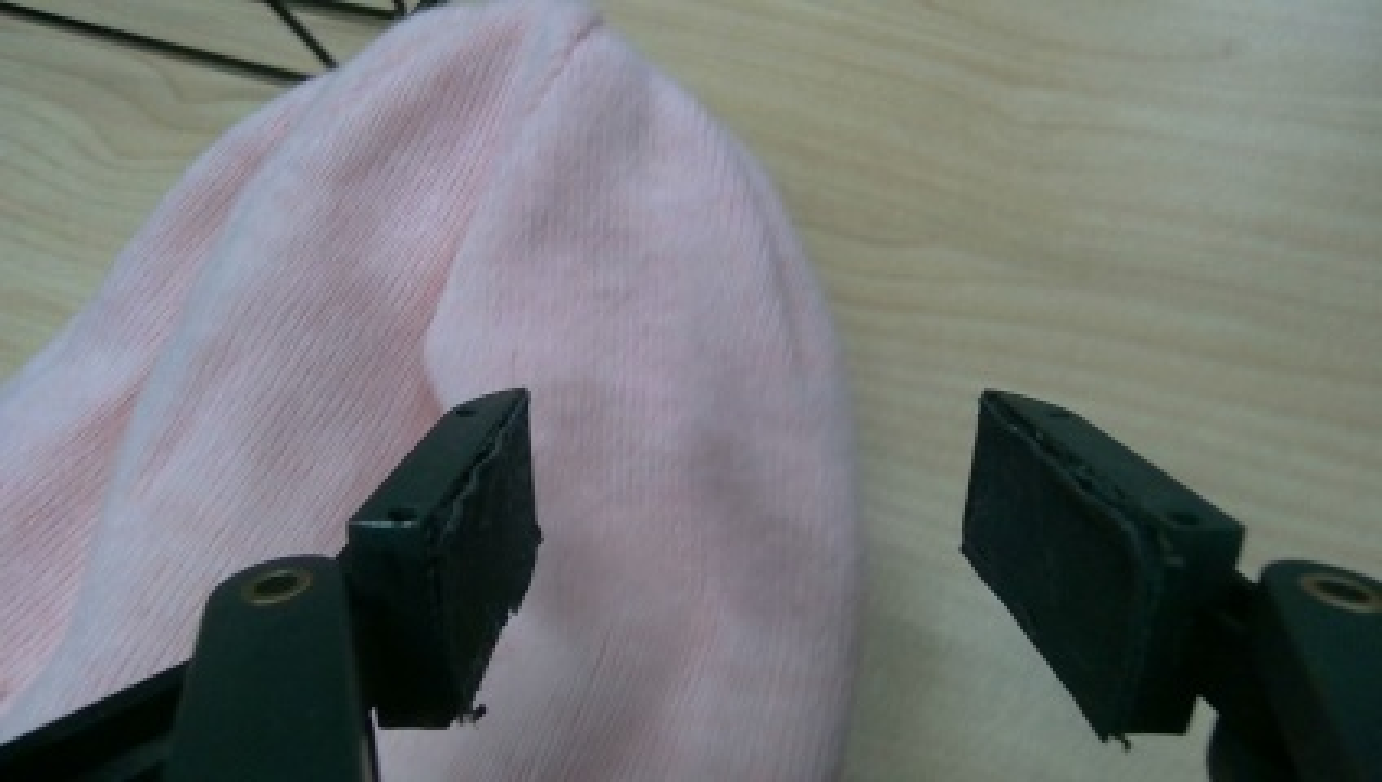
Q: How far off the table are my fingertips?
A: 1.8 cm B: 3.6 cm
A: B
